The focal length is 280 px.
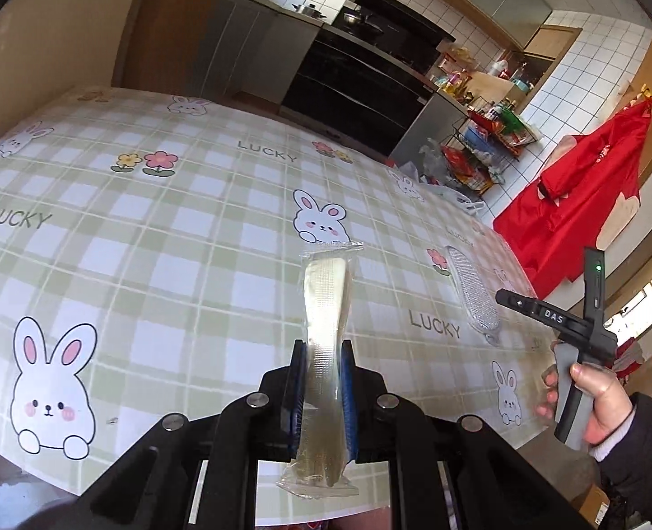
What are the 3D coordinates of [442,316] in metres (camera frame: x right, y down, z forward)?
(0.148, 0.065, 0.326)

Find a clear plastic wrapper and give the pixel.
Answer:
(328, 300)

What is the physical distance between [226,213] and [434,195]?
0.540 metres

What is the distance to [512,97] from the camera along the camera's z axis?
129.7cm

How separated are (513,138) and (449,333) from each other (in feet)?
5.131

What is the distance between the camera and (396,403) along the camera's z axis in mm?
75

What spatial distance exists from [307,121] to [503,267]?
5.842ft

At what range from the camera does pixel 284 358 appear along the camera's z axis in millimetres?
196

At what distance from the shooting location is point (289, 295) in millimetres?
237

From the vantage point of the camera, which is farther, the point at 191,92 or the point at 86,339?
the point at 191,92

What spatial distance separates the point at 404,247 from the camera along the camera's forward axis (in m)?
0.387

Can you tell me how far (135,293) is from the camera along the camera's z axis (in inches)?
6.60

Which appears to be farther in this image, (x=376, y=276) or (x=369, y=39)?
(x=369, y=39)

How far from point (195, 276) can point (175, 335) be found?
0.054 meters

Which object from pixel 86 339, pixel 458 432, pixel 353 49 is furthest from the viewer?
pixel 353 49

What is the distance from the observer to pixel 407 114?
1.785 m

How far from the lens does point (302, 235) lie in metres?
0.295

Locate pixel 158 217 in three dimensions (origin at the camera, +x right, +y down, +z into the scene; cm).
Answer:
(-15.3, -4.5, 21.9)
